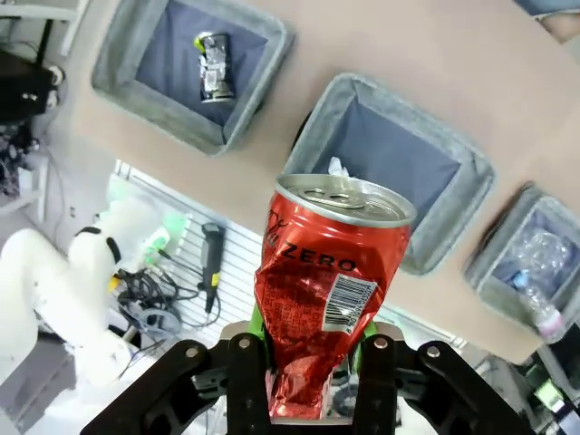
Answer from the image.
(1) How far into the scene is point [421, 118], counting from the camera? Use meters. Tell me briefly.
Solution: Somewhere near 0.466 m.
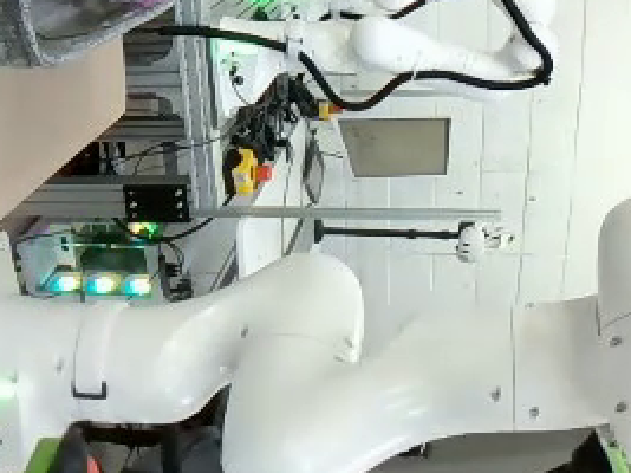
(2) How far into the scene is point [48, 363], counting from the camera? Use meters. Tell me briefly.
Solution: Somewhere near 0.715 m.
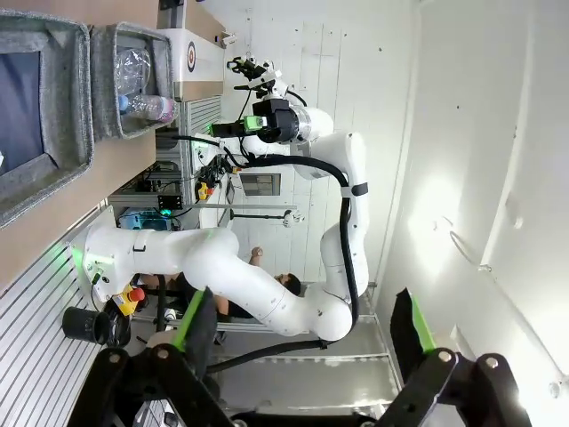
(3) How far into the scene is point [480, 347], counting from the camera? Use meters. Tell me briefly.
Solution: Somewhere near 1.807 m.
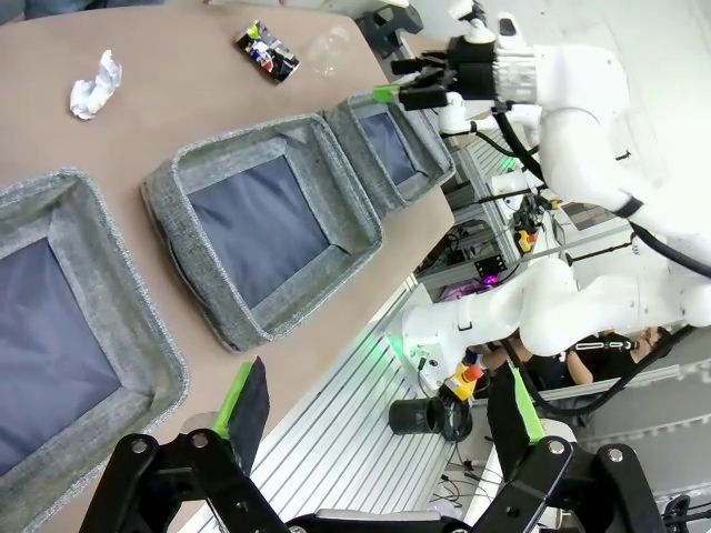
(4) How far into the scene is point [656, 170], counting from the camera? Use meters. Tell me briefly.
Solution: Somewhere near 2.158 m.
